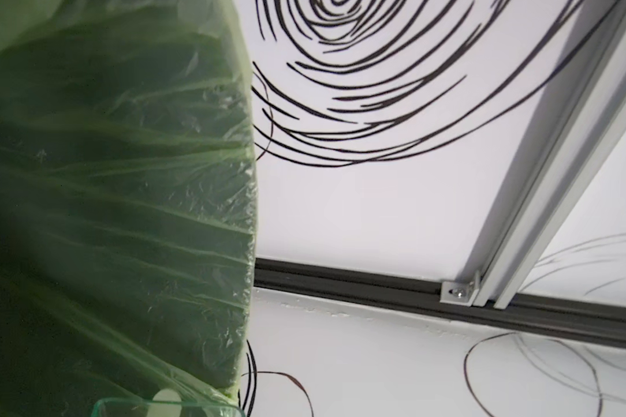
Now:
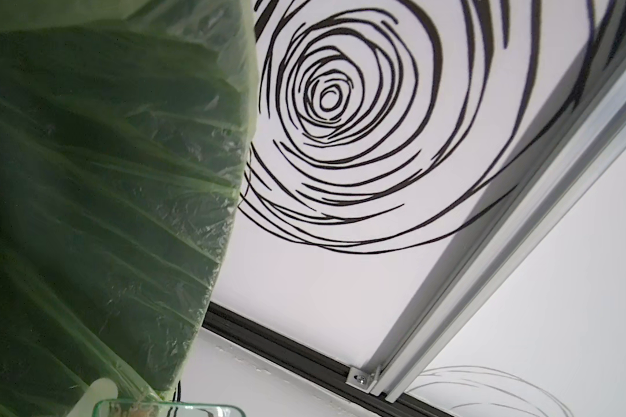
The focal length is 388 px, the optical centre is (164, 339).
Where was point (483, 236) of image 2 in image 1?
[587, 75]
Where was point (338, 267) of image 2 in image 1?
[399, 177]
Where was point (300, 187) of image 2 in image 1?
[331, 103]
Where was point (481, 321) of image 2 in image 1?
[606, 180]
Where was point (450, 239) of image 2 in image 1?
[539, 96]
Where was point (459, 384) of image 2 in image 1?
[590, 263]
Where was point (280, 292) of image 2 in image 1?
[337, 226]
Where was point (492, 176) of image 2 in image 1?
out of view
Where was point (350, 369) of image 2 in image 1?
[442, 284]
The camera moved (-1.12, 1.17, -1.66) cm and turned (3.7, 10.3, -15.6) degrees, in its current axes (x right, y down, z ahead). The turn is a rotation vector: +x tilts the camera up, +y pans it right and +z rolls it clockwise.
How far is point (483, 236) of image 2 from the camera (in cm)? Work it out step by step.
Match in image 1: (587, 75)
Lens distortion: small, but non-square pixels can throw off triangulation
Depth by eye ≈ 34.2 cm
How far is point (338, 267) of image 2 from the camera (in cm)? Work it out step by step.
Match in image 1: (399, 177)
Lens distortion: small, but non-square pixels can throw off triangulation
Depth by eye ≈ 45.2 cm
